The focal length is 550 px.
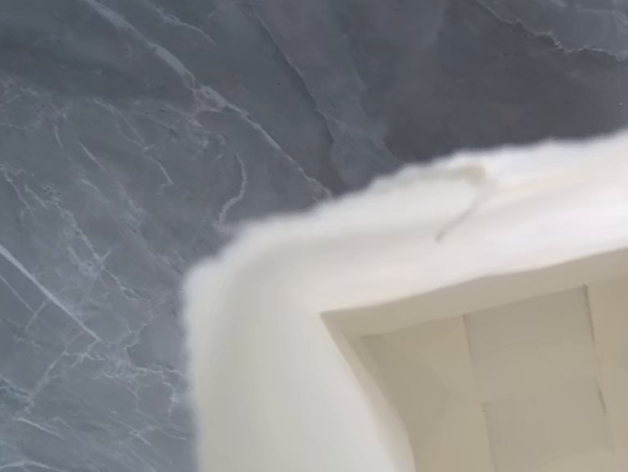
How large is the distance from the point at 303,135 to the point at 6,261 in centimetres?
16.4

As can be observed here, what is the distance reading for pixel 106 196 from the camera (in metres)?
0.326

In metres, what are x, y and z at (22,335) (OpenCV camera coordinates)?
(-0.145, 0.051, 0.316)

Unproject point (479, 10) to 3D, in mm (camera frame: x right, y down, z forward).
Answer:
(101, -125, 335)

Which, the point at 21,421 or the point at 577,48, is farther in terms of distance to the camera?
the point at 577,48

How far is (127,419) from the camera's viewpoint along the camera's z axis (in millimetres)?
305

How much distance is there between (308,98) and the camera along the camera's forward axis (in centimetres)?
33.0

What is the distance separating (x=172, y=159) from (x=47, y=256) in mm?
79

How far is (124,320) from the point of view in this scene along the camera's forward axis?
1.031ft

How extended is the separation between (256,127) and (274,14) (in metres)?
0.062

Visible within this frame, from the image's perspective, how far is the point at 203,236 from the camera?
320 mm

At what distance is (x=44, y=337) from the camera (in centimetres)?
31.5

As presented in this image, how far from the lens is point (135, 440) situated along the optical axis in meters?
0.304

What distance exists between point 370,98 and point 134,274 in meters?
0.157

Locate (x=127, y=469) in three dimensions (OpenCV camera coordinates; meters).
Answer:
(-0.094, 0.115, 0.301)

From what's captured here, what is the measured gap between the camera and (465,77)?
32.9cm

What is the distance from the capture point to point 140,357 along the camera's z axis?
310 millimetres

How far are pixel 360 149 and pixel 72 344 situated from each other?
18.0 centimetres

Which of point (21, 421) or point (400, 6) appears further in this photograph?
point (400, 6)

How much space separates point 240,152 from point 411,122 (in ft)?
0.319
